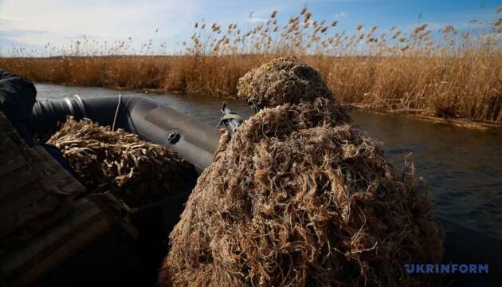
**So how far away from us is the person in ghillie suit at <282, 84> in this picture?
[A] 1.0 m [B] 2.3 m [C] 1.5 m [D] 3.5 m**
C

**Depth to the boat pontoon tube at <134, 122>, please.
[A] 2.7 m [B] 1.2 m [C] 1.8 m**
A

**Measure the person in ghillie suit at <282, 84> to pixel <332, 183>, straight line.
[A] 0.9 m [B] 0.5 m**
B

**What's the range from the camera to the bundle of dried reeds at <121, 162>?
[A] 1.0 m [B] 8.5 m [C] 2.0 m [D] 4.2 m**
C

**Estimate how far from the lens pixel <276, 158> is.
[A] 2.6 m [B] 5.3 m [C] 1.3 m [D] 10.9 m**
C

